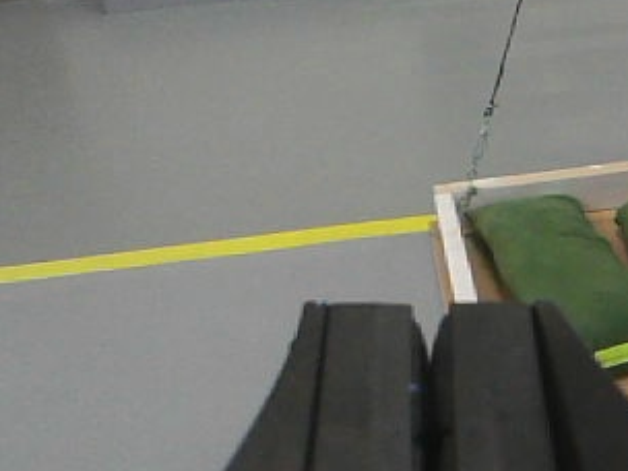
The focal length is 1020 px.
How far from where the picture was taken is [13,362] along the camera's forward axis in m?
1.74

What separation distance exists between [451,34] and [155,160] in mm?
898

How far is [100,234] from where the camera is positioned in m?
2.05

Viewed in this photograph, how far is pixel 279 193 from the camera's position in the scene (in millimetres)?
2091

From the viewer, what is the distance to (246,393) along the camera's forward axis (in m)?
1.57

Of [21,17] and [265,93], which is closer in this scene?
[265,93]

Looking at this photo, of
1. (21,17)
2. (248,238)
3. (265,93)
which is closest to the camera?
(248,238)

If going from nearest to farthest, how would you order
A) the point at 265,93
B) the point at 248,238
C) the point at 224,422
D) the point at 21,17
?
the point at 224,422 → the point at 248,238 → the point at 265,93 → the point at 21,17

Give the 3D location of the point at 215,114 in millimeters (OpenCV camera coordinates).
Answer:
(-233, -288, 2457)

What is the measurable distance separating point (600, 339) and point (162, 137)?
4.194 feet

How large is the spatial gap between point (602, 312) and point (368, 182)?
29.00 inches

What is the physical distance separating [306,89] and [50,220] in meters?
0.71

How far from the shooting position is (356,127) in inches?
90.45

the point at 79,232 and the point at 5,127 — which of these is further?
the point at 5,127

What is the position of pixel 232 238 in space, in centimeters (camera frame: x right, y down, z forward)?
(-15.1, 0.4, 196.1)

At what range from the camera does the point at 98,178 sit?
226.2cm

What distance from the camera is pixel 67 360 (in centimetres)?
172.4

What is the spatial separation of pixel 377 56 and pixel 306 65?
18.4 cm

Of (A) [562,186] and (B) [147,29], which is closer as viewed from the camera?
(A) [562,186]

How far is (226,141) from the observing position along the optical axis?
2329mm

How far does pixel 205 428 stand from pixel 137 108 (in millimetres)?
1214

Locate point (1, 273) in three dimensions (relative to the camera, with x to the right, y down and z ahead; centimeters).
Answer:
(-56.9, 6.4, 198.8)

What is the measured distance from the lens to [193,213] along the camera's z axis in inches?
81.51
